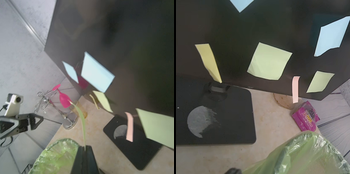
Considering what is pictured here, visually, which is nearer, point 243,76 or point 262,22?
point 262,22

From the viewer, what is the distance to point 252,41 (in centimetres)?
27.1

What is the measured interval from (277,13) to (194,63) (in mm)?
169

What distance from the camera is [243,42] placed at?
0.271m

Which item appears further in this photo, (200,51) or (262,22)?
(200,51)

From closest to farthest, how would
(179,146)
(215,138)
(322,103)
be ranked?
(179,146) < (215,138) < (322,103)

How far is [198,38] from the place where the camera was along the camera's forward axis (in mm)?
255

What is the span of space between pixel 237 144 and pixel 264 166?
258mm

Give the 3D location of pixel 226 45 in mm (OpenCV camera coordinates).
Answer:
(-58, -67, 271)

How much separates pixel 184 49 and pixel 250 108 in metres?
0.321

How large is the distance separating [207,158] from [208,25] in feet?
1.024

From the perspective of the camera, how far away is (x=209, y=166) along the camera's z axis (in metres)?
0.403

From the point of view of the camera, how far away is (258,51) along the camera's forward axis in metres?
0.290

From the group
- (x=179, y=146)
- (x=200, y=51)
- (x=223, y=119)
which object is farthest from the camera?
(x=223, y=119)

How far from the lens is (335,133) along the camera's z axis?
2.502 ft

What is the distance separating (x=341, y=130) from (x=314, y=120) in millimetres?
228

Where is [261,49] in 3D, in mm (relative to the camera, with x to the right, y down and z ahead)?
(-1, -68, 288)

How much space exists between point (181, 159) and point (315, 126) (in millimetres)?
517

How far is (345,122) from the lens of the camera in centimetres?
71.6

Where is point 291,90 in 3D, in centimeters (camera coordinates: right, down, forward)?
(9.0, 1.0, 42.8)

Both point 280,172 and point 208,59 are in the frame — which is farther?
point 208,59

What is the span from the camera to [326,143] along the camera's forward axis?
11.40 inches

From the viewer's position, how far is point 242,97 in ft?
1.831
